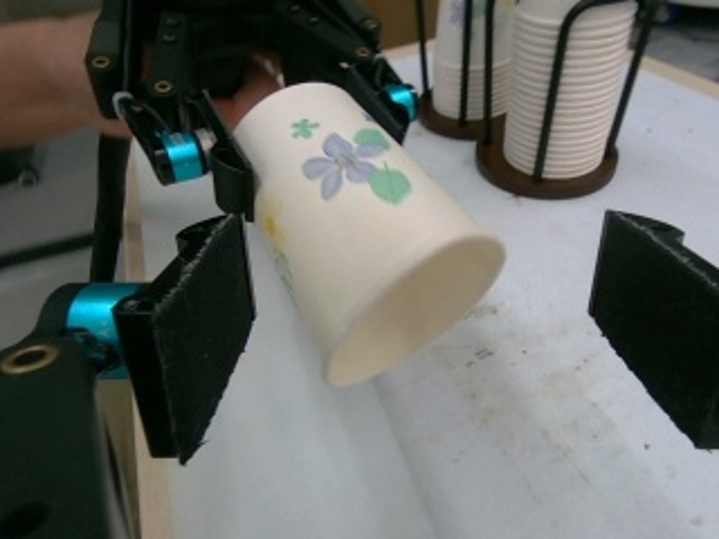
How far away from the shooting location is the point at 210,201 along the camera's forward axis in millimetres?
388

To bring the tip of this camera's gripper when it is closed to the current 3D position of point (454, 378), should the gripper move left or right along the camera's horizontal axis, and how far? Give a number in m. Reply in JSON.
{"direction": "right", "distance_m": 0.033}

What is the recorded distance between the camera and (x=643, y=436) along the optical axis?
0.686 feet

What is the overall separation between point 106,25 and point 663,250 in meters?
0.18

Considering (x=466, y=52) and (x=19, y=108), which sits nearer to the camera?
(x=19, y=108)

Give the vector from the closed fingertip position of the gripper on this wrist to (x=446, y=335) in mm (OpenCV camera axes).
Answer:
(33, 29, 151)

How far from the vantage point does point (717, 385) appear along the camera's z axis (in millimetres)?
71

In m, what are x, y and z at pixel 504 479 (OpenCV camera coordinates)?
(0.061, 0.089, 0.203)

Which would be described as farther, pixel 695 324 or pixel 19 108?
pixel 19 108

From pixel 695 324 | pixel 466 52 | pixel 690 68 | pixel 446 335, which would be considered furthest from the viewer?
pixel 690 68

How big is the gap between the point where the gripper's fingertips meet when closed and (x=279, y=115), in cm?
7.7

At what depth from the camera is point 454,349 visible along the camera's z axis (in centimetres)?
25.6

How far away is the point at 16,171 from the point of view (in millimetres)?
390

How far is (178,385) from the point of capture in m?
0.08

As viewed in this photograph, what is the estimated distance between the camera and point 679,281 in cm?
7.9

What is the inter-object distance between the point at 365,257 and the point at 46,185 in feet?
6.40

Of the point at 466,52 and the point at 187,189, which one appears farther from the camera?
the point at 187,189

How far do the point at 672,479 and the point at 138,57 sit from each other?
264mm

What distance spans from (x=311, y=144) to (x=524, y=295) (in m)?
0.18

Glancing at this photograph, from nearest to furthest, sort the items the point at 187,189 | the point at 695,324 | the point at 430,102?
the point at 695,324 → the point at 187,189 → the point at 430,102

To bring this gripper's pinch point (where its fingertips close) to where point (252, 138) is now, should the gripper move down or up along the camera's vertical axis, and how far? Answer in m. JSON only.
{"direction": "up", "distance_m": 0.047}

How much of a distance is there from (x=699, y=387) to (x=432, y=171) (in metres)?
0.33

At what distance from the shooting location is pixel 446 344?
0.849ft

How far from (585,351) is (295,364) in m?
0.15

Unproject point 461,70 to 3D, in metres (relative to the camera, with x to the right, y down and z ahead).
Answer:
(0.082, -0.159, 0.387)

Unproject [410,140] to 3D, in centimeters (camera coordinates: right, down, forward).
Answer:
(4.5, -11.4, 42.8)

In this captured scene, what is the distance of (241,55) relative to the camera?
20.6 cm
